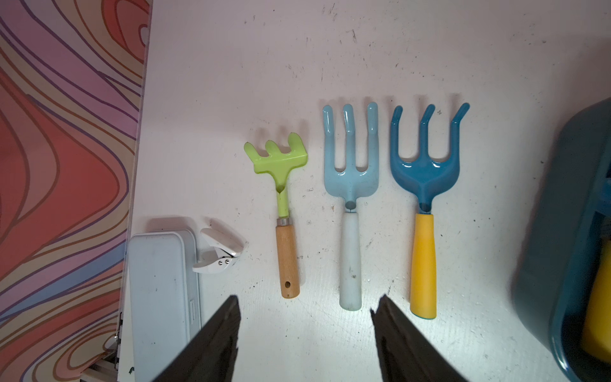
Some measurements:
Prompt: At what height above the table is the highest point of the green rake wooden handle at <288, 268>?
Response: 2.5 cm.

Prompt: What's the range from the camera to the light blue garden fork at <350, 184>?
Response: 25.2 cm.

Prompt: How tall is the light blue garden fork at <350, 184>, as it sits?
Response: 2.4 cm.

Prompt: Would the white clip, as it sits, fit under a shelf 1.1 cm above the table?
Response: No.

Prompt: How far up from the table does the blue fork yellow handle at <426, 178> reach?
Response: 2.1 cm.

